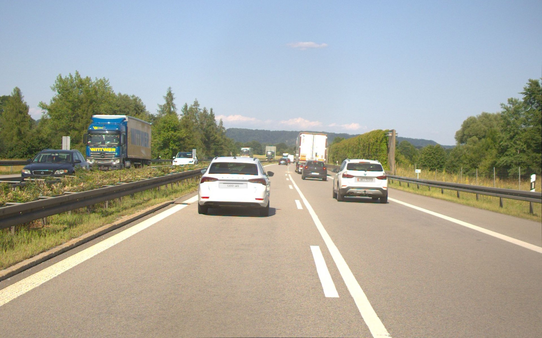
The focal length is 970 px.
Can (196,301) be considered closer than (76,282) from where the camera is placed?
Yes

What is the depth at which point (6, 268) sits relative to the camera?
38.1ft

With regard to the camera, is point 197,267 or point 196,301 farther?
point 197,267

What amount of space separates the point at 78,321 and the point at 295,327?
196 centimetres

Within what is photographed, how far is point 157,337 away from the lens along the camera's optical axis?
7925 millimetres

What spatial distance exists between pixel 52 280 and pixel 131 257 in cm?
272

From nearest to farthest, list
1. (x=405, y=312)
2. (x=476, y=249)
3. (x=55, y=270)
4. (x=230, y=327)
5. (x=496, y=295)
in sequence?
1. (x=230, y=327)
2. (x=405, y=312)
3. (x=496, y=295)
4. (x=55, y=270)
5. (x=476, y=249)

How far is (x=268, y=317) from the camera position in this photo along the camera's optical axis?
9.02m

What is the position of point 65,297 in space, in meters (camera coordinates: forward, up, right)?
(10.03, -1.36, -2.11)

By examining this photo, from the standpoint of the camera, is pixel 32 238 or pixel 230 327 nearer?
pixel 230 327

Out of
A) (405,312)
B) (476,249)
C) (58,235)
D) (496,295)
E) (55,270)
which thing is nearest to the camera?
(405,312)

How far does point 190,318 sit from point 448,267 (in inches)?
220

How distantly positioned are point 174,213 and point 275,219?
8.52ft

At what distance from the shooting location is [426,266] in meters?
13.4

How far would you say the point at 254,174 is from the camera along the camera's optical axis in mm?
21432

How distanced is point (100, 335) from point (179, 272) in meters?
4.42

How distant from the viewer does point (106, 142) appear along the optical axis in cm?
6911

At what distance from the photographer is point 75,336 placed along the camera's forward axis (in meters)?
7.96

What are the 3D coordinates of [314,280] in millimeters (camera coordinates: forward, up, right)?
(11773, -1396, 550)

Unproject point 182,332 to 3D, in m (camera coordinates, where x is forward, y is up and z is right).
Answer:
(8.15, -1.40, -0.73)

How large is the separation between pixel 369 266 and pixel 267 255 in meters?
1.93

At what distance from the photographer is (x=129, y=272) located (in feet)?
39.9

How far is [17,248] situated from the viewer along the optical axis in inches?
506
